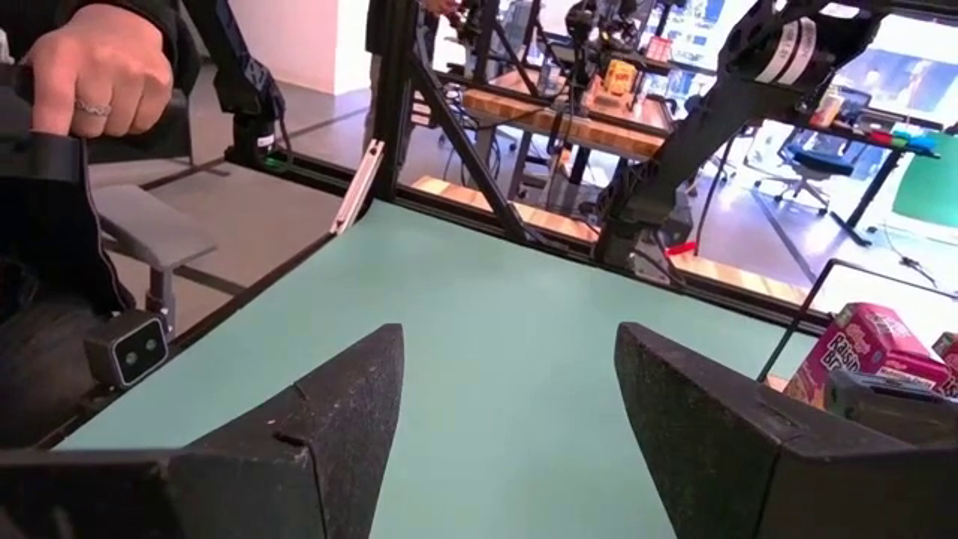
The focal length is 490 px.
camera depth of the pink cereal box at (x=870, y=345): 35.4 cm
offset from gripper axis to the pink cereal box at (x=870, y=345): right by 27.9 cm / down by 12.3 cm
